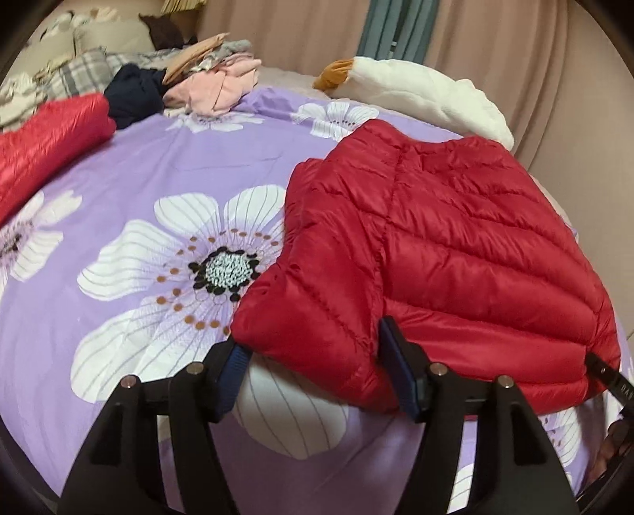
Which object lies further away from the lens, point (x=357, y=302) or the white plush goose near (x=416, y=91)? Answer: white plush goose near (x=416, y=91)
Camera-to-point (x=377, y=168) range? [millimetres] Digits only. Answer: 158
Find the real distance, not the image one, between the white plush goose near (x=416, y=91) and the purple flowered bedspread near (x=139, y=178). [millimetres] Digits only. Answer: 655
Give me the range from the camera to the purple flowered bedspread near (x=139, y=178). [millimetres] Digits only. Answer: 230
